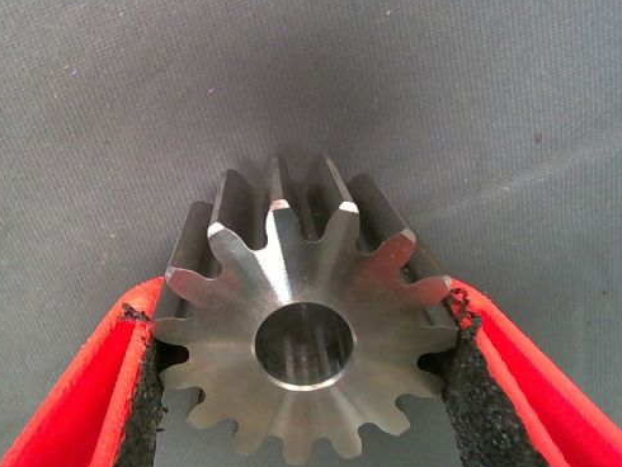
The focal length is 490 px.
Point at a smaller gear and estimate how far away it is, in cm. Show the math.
Pixel: (310, 342)
Endpoints: (267, 437), (352, 181)
Size in the image = sqrt((352 - 267)^2 + (437 - 181)^2) = 270 px
Actual size: about 4.9 cm
Depth = focal length * actual size / size in the image = 490 * 4.9 / 270 = 8.9 cm
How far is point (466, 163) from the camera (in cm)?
11.7
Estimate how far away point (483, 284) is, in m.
0.128
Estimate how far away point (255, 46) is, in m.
0.105
